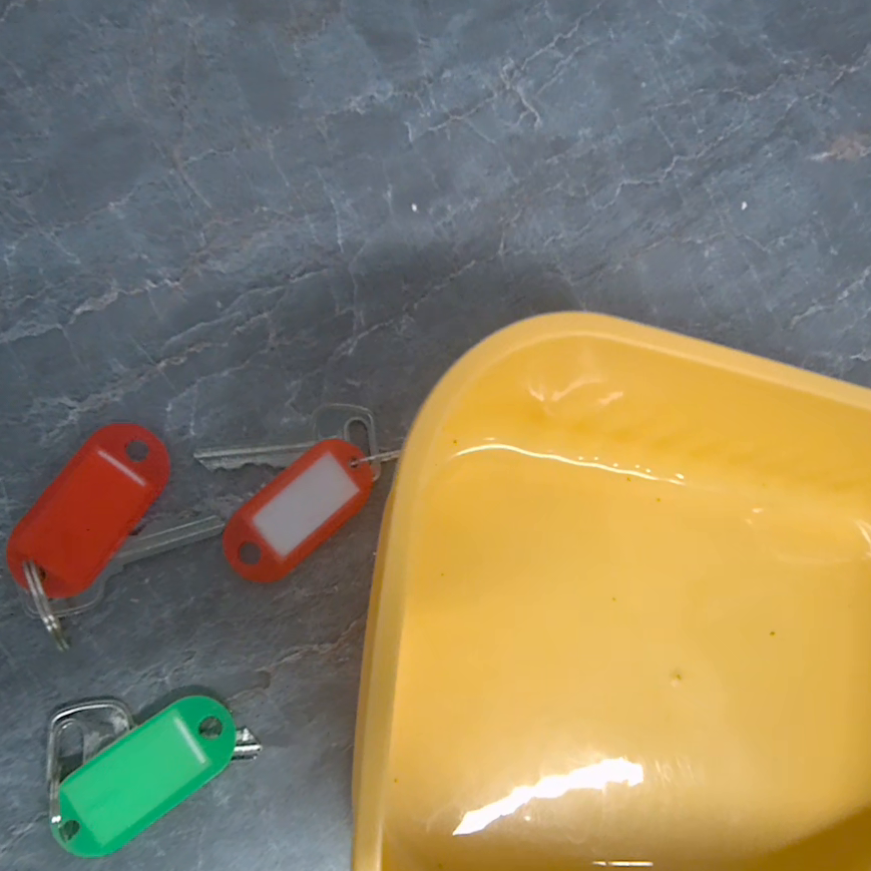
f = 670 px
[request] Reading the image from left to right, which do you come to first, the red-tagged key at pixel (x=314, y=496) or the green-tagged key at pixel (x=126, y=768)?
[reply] The green-tagged key.
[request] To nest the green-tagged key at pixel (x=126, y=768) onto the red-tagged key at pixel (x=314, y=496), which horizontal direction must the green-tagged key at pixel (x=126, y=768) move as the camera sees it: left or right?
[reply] Right.
